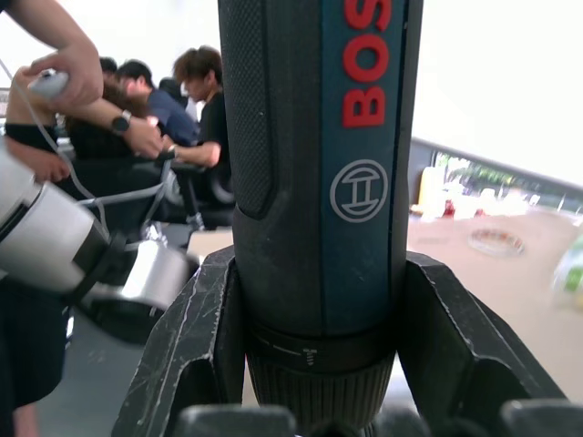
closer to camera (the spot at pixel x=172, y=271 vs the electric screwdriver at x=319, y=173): the electric screwdriver at x=319, y=173
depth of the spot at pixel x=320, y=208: 6 cm
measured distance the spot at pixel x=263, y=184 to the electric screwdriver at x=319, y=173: 1 cm
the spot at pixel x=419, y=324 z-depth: 7 cm
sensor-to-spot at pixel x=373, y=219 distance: 6 cm
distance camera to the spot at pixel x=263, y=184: 6 cm
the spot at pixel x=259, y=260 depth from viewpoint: 7 cm
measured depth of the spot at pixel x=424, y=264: 8 cm
